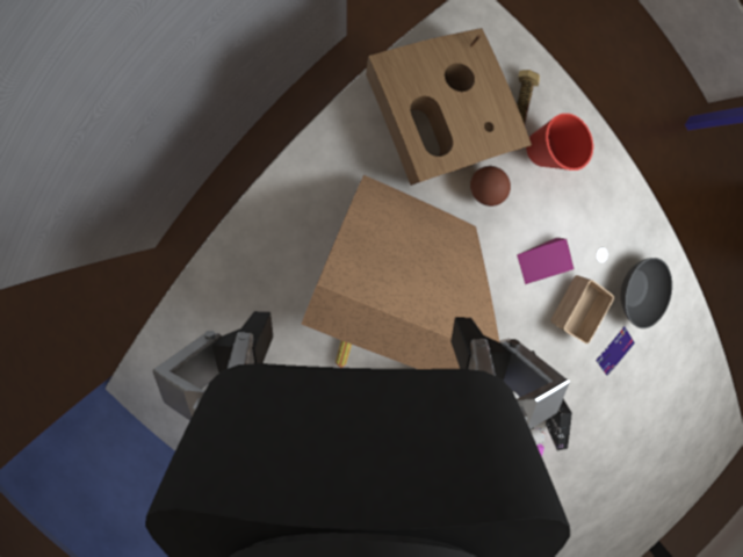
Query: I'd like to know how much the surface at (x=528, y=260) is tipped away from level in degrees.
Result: 20
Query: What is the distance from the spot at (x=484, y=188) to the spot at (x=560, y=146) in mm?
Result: 164
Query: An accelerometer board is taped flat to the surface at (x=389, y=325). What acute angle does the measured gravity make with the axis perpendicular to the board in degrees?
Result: 28
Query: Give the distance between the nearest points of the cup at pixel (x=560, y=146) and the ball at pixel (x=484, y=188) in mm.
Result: 57
